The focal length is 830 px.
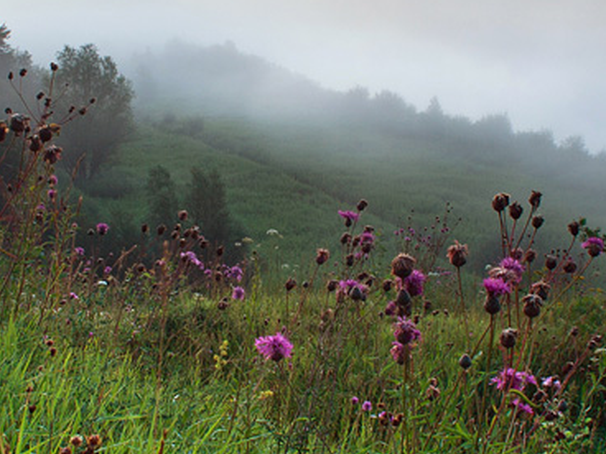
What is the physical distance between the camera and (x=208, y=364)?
227 inches

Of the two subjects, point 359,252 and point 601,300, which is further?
point 601,300

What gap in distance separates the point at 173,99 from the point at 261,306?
202 ft

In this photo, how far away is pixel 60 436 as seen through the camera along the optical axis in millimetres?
2359

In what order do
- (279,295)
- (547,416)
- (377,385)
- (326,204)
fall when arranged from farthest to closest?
(326,204) > (279,295) > (377,385) > (547,416)

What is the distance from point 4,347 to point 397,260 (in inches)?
81.6

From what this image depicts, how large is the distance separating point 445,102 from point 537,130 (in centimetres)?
801

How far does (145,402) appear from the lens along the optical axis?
3.36 m

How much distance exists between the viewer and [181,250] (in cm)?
528

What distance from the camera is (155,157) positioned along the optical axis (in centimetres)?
4532

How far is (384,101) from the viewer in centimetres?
6691

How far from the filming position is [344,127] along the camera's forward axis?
205 ft

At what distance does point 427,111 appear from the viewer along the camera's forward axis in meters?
64.8

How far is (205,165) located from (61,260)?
39681 mm

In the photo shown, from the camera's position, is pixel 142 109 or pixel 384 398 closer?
pixel 384 398

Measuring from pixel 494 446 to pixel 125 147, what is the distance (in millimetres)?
44100

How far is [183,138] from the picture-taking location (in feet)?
173

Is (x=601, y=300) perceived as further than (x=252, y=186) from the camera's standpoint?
No

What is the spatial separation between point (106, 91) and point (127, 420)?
127 feet

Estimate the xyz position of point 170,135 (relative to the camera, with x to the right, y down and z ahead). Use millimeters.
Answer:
(-8581, -5931, 53153)

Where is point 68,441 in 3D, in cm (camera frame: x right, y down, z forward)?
(-72, 66, 259)

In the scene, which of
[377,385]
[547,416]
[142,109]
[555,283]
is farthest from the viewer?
[142,109]

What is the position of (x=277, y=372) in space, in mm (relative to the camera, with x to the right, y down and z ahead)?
(-136, 742, 4344)
